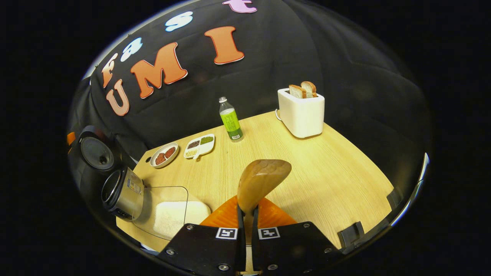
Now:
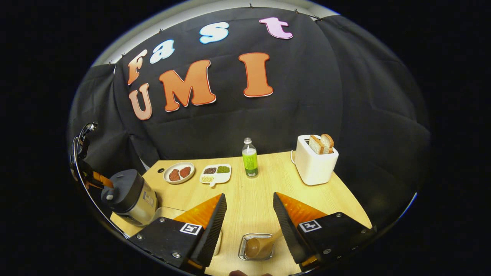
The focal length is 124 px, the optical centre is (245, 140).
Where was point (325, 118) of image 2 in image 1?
[304, 76]
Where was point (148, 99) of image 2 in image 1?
[123, 94]
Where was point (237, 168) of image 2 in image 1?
[221, 135]
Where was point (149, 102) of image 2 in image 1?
[125, 96]
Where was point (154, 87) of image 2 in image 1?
[127, 80]
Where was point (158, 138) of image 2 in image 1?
[140, 129]
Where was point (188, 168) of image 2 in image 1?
[172, 149]
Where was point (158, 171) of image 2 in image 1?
[146, 160]
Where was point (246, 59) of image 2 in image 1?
[212, 34]
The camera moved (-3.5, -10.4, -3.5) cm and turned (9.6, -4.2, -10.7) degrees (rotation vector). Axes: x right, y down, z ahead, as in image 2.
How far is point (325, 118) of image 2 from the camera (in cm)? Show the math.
Same point in image 1: (304, 76)
Lens distortion: too large to triangulate
Depth ~ 65.4 cm
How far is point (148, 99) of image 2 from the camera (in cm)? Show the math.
Same point in image 1: (123, 94)
Lens distortion: too large to triangulate
Depth ~ 64.7 cm
